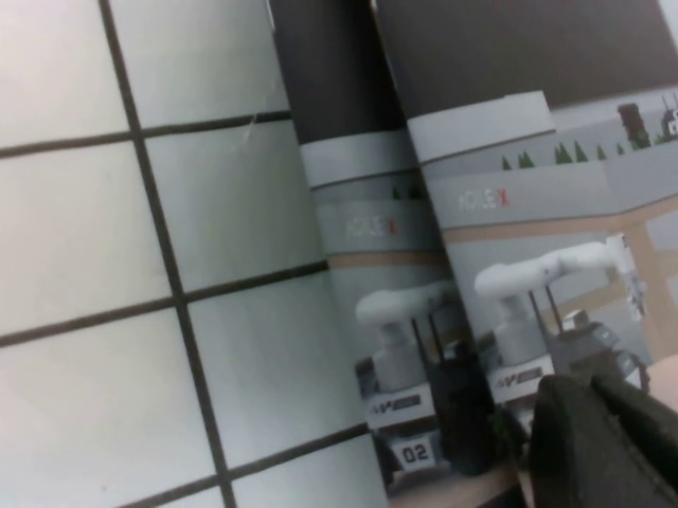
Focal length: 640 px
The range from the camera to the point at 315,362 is 183 mm.
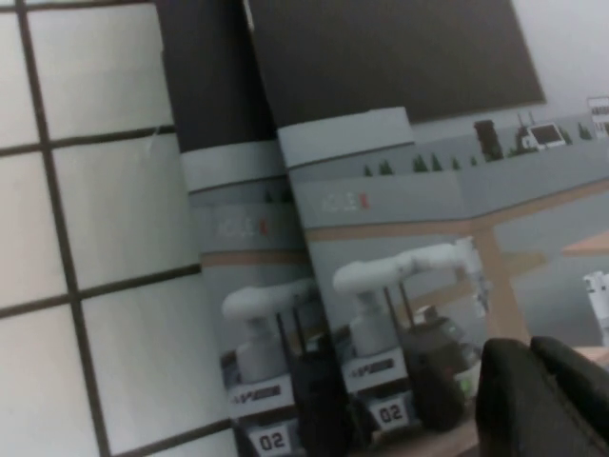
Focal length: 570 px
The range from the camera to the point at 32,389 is 161 mm.
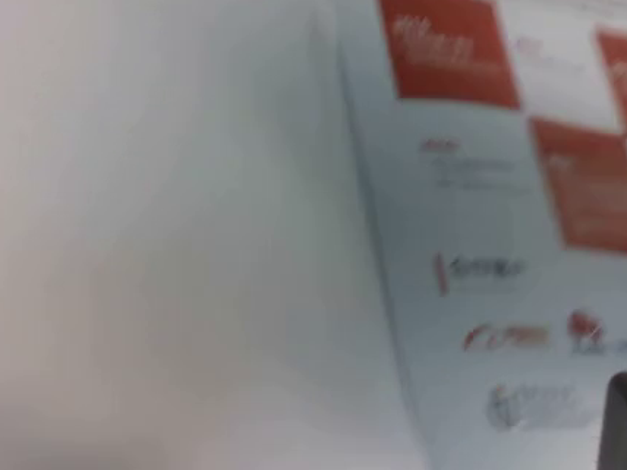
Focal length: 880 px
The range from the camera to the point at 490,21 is 356 mm.
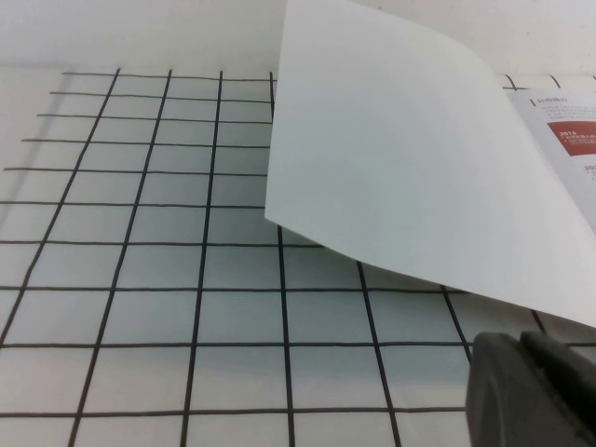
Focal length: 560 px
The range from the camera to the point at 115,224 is 376 mm.
